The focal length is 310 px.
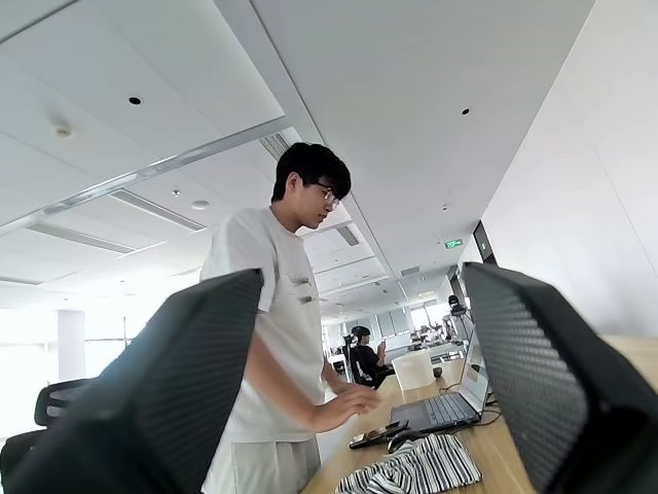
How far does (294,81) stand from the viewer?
4.436ft

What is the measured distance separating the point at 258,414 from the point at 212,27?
1.296 metres

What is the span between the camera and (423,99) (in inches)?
63.87

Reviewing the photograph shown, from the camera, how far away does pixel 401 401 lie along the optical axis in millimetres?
1143

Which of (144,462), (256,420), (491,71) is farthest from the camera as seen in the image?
(491,71)

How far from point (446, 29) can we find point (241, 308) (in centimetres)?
162.4

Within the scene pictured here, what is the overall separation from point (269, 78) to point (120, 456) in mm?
1515

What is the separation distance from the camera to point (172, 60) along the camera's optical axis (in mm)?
1199

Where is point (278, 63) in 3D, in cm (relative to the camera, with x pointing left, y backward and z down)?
(25.7, -125.6, -80.4)

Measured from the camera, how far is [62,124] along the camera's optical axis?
1338 mm

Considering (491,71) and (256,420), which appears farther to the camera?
(491,71)

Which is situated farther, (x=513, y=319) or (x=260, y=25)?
(x=260, y=25)

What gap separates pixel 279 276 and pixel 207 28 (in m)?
0.979

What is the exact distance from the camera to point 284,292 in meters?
0.844

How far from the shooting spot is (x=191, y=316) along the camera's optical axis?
0.065 metres

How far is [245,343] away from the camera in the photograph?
87 mm

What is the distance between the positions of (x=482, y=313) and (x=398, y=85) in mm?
1674

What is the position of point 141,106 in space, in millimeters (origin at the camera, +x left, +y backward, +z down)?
(870, -1350, -678)

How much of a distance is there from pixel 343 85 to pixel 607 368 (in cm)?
160.8

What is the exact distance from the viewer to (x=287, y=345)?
82.5 centimetres

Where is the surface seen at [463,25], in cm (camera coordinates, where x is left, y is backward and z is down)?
(-50.5, -129.8, -99.2)

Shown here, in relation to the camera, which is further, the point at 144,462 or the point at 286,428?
the point at 286,428

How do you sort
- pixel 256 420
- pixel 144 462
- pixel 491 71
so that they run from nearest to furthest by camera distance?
pixel 144 462 → pixel 256 420 → pixel 491 71
